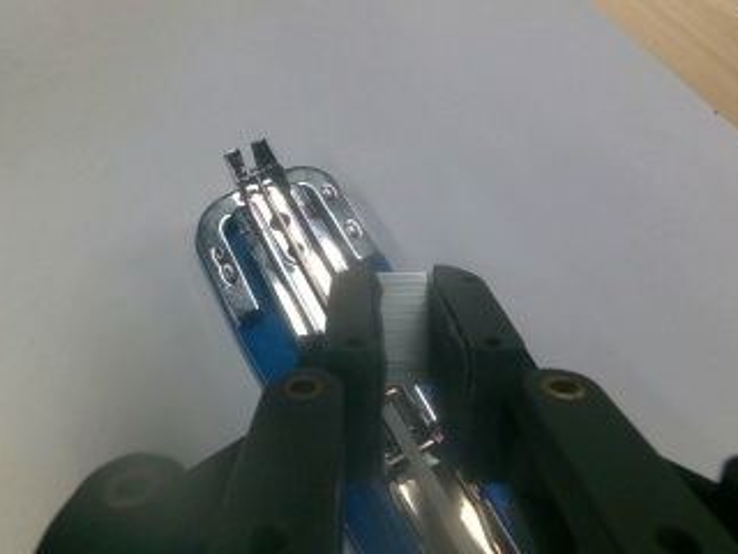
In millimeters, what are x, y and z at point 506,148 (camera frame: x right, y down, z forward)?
(56, -52, 206)

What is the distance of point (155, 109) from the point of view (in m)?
0.214

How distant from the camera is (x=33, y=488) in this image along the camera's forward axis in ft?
0.493

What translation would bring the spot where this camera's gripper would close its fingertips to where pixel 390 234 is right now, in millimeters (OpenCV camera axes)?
(2, -22, 76)

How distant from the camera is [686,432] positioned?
0.159 meters

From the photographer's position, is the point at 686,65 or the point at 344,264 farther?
the point at 686,65

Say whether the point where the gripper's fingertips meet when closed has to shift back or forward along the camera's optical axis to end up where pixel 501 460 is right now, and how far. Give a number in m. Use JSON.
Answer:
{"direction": "back", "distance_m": 0.036}

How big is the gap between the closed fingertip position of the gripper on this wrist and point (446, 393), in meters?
0.031

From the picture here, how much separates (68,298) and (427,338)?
0.467ft

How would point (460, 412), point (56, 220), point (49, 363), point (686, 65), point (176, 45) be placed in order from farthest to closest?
point (686, 65) → point (176, 45) → point (56, 220) → point (49, 363) → point (460, 412)

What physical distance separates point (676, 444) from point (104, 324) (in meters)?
0.192

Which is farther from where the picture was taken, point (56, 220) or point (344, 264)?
point (56, 220)

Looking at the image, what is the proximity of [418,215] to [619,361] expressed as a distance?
0.086 m

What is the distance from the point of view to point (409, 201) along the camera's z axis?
19.5cm

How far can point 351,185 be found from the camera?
198 millimetres

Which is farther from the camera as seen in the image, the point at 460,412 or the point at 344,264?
the point at 344,264

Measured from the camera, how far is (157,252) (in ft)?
0.605

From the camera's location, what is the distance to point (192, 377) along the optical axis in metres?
0.165

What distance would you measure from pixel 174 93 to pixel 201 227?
84mm

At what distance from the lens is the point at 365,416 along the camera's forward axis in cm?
7.5

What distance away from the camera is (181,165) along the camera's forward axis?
0.202 m

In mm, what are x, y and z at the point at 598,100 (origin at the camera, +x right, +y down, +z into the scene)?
(99, -76, 217)

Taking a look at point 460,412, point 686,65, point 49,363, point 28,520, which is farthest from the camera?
point 686,65

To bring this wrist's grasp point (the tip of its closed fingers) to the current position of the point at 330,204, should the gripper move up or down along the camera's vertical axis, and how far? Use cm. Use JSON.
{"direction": "up", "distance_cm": 3.2}

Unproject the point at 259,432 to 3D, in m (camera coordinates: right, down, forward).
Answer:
(-0.013, 0.019, 0.060)

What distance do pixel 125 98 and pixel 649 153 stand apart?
223 mm
